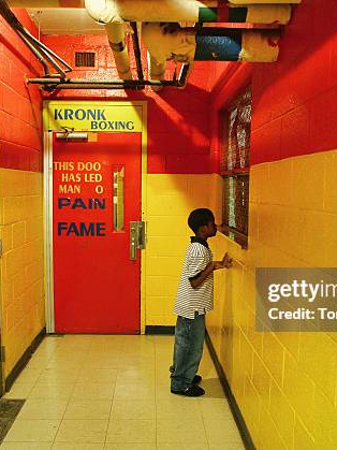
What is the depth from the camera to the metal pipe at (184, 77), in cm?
343.0
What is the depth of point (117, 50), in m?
2.76
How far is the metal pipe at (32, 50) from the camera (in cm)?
333.8
